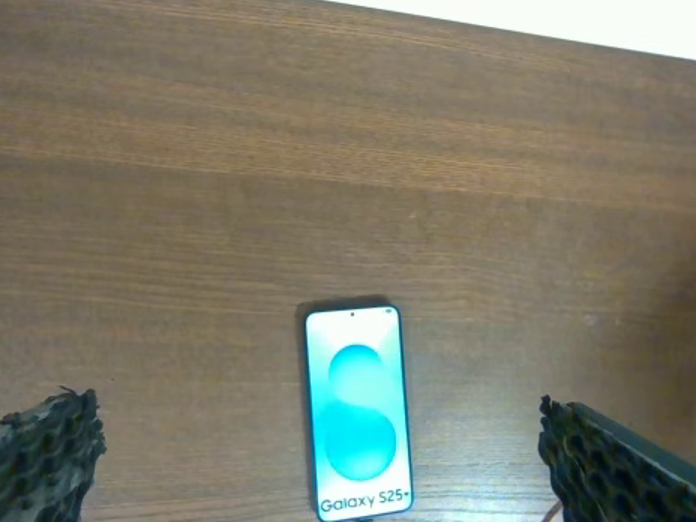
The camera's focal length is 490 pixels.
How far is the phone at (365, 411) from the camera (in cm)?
38.1
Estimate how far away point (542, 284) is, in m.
0.42
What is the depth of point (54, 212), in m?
0.35
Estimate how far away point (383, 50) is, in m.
0.40
